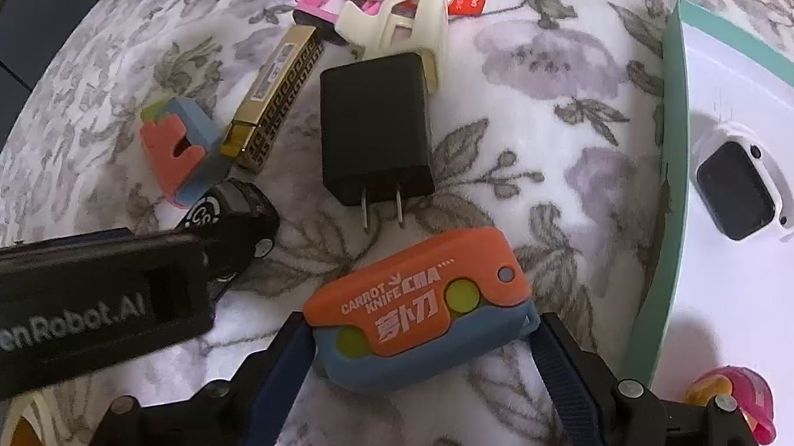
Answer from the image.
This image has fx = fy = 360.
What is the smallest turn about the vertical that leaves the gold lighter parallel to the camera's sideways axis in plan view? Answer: around 71 deg
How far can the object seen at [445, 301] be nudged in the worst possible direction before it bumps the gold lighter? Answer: around 7.3 cm
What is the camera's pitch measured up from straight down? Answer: around 22 deg
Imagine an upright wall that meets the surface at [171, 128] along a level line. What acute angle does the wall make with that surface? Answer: around 86 deg
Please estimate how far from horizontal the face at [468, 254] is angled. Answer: around 2 deg
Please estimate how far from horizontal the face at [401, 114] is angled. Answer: around 6 deg
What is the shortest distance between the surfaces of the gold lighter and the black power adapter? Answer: around 3.0 cm
